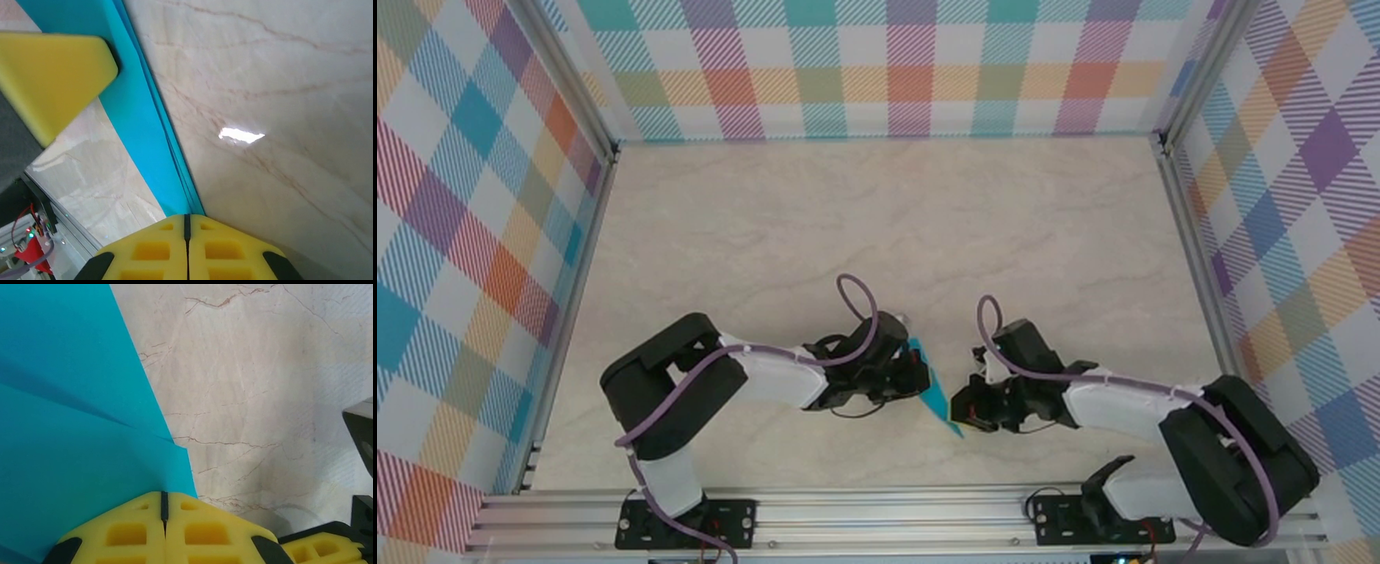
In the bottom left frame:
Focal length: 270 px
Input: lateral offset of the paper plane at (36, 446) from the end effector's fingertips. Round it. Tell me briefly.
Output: Should be 3 cm left.
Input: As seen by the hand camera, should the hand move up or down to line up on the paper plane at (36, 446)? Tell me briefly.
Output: Up from the camera's view.
